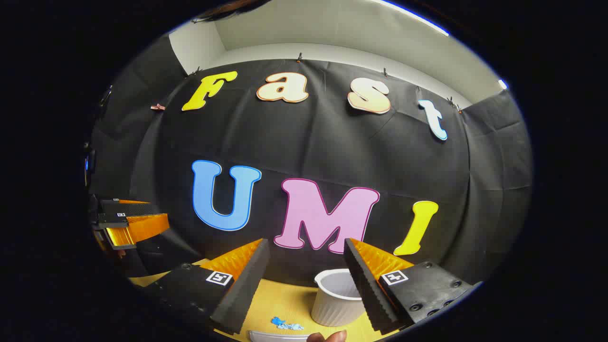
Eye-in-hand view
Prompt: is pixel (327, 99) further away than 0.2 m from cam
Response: yes

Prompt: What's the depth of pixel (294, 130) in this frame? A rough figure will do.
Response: The depth is 0.45 m.

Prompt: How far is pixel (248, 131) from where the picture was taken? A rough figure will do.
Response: It's about 0.45 m away.

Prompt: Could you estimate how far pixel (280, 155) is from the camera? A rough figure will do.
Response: I'd estimate 0.44 m.

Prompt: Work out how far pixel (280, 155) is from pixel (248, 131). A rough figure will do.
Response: ~0.15 m

